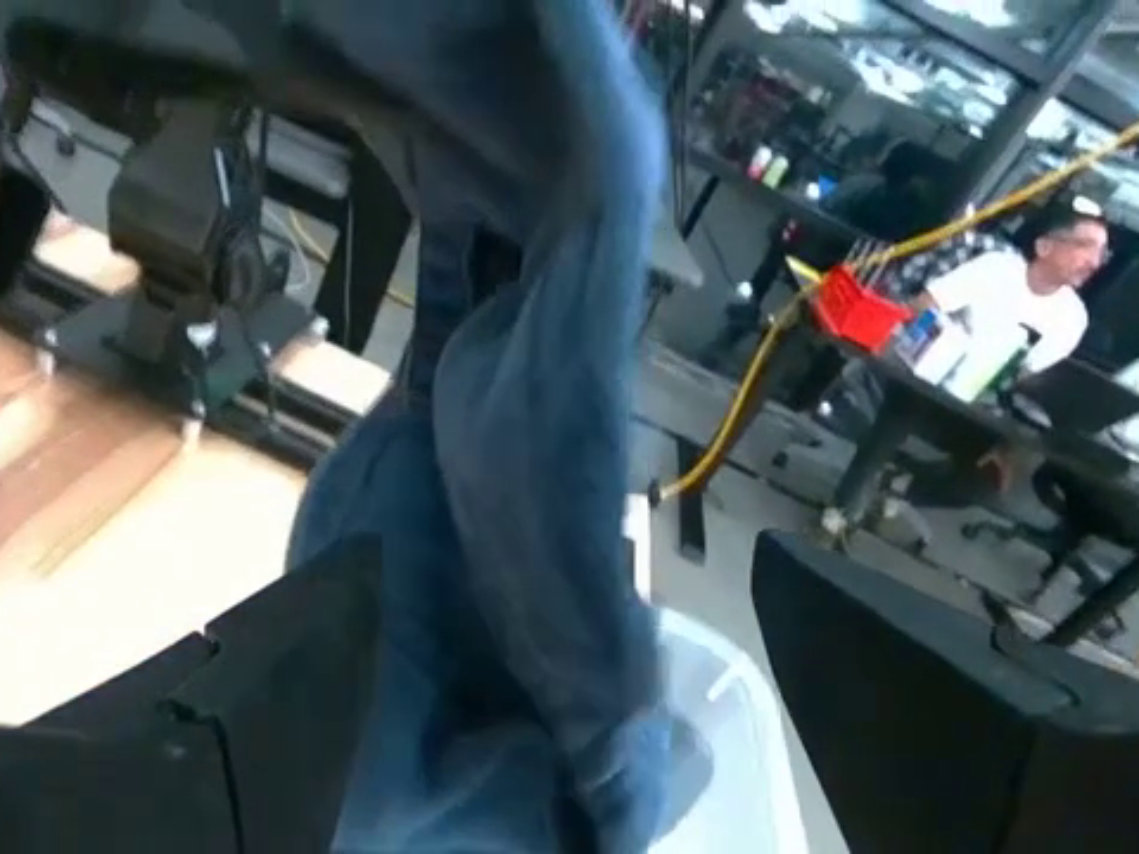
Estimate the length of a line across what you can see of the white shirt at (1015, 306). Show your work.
True size: about 38.8 cm
Endpoints: (957, 267), (1073, 345)
Size in pixels = sqrt((1073 - 957)^2 + (345 - 267)^2) = 140 px
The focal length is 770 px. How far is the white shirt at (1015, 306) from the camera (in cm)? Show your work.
Depth = focal length * true size / size in pixels = 770 * 38.8 / 140 = 213.4 cm
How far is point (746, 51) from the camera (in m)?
3.254
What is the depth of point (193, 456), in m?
0.508
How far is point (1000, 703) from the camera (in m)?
0.062
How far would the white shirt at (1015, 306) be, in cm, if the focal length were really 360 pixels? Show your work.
Depth = focal length * true size / size in pixels = 360 * 38.8 / 140 = 99.8 cm
